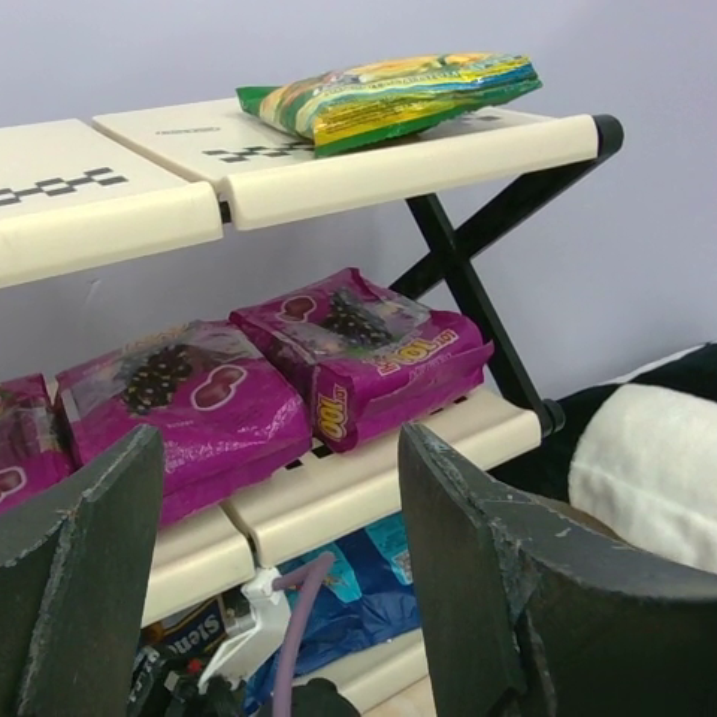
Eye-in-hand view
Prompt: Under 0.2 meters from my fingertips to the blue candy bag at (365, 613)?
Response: Nope

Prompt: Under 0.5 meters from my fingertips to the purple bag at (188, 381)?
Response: Yep

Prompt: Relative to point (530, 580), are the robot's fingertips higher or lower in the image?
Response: Higher

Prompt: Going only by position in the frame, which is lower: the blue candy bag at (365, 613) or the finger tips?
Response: The blue candy bag at (365, 613)

